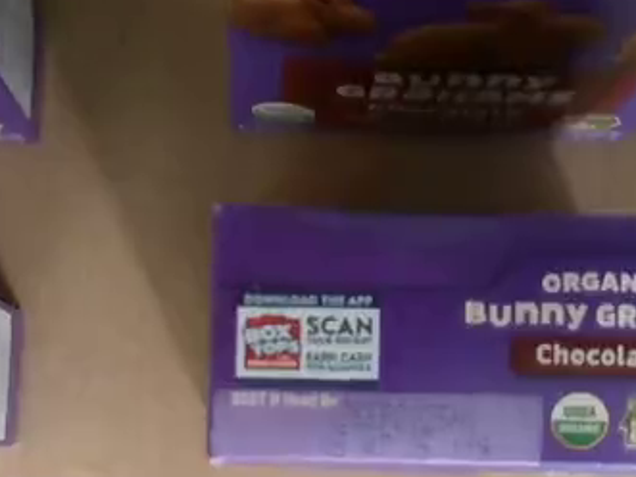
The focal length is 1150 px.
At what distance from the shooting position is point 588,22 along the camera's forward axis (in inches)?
11.82

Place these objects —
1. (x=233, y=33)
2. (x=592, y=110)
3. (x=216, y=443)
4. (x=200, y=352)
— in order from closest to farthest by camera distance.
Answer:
(x=216, y=443) < (x=233, y=33) < (x=592, y=110) < (x=200, y=352)

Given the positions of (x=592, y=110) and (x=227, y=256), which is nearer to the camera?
(x=227, y=256)

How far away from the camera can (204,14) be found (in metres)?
0.418

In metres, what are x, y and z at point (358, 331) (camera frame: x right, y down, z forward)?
(0.007, 0.016, 0.199)

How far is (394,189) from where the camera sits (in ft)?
1.346

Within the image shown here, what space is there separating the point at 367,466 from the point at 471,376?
0.077ft

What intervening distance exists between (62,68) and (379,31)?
0.148 meters

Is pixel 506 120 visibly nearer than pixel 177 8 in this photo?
Yes

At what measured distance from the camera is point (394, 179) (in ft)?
1.347

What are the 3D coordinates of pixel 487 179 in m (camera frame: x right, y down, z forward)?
(0.059, -0.020, 0.412)

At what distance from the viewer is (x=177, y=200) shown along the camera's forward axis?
1.331 ft

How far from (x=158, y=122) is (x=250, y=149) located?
34 millimetres

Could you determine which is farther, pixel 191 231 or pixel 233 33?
pixel 191 231

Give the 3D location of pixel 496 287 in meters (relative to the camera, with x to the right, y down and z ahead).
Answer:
(0.031, 0.008, 0.201)

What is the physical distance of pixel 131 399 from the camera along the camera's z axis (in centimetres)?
39.4

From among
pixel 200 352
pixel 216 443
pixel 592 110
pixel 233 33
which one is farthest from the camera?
pixel 200 352

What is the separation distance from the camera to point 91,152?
1.331 feet

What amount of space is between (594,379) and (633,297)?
0.016m

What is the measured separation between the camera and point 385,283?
7.91 inches

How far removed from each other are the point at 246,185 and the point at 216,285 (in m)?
0.209

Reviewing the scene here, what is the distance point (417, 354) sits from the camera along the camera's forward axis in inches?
7.83

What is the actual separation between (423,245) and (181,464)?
0.214 meters
